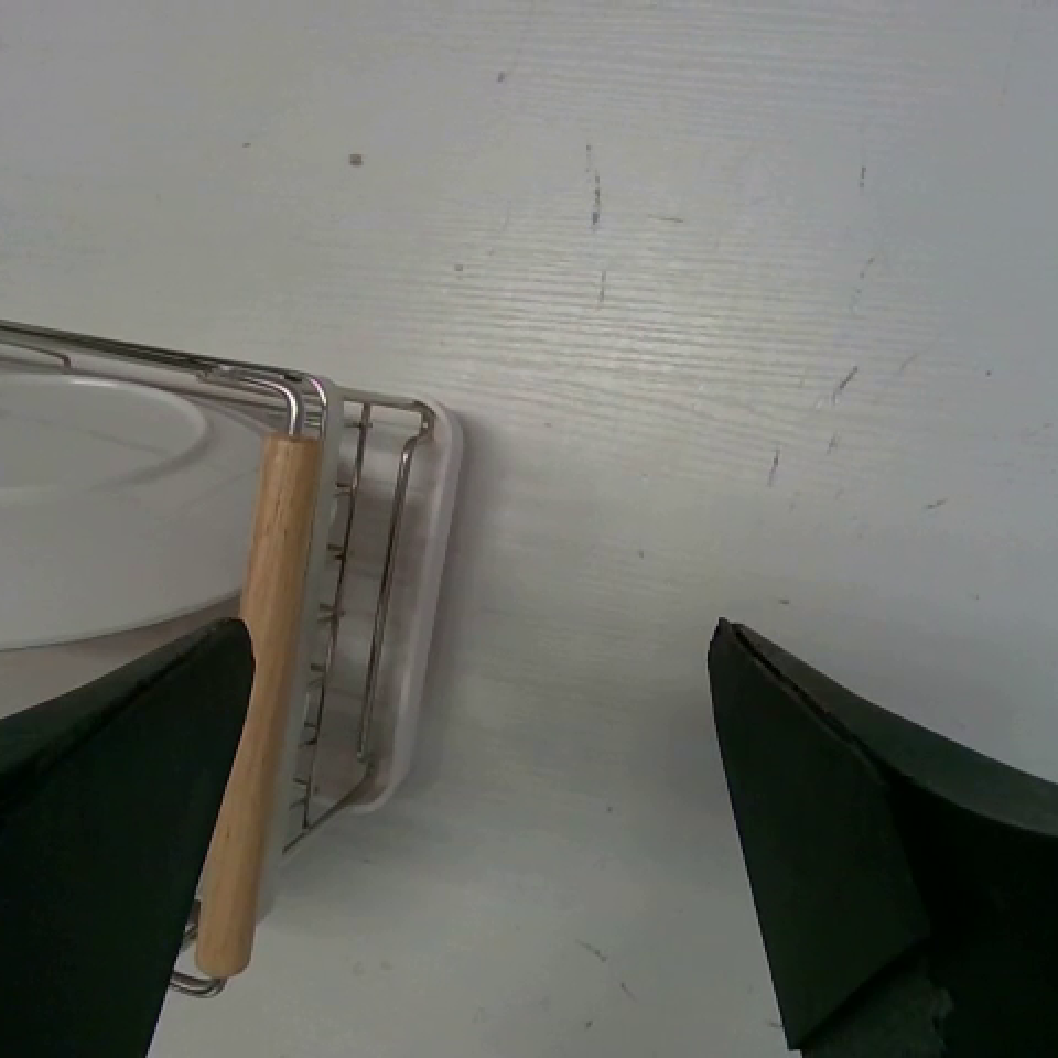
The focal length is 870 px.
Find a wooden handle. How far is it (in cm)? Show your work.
Location: (274, 594)
Edge pixels: (224, 978), (298, 436)
Size in pixels = √((298 - 224)² + (978 - 436)²) = 547 px
Real size ≈ 14.4 cm
Depth = focal length × real size / size in pixels = 870 × 14.4 / 547 = 22.9 cm
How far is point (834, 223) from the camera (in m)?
0.341
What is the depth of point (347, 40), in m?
0.381
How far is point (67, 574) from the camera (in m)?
0.224
